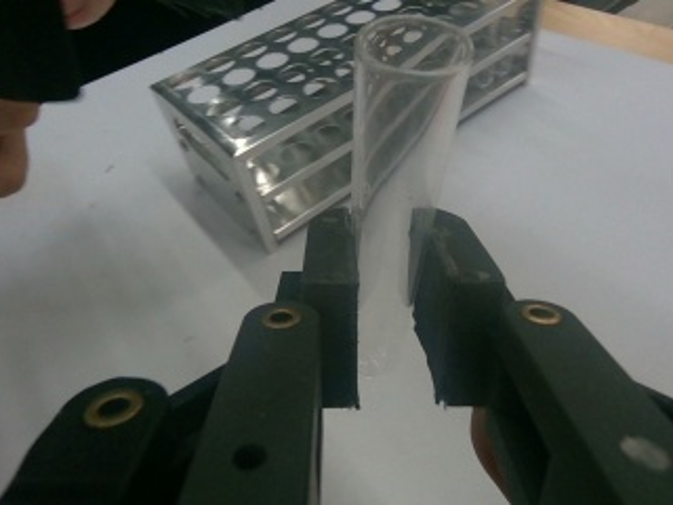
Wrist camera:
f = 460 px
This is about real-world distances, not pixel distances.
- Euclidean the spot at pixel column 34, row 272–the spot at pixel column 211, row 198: 11.7 cm
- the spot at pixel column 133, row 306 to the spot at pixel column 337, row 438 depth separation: 6.4 cm
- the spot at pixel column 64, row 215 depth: 32.2 cm
